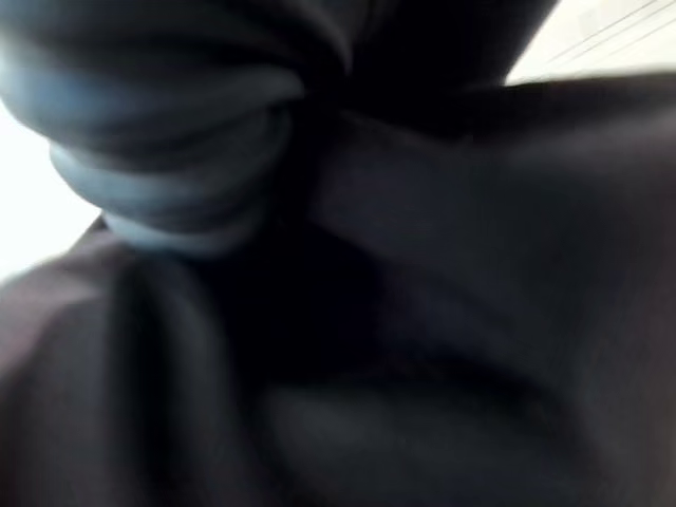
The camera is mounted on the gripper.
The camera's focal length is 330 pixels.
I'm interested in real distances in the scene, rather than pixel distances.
Distance of point (465, 307) relative to point (545, 99)? A rough figure will do. Tell me briefly.
=> About 4 centimetres apart.
Distance of point (605, 207) relative to point (628, 436)? A rough figure will do. Tell me briefly.
=> About 4 centimetres apart.
Distance of point (398, 225) relative to point (519, 249)? A rough figure will do. Tell me briefly.
=> About 2 centimetres apart.
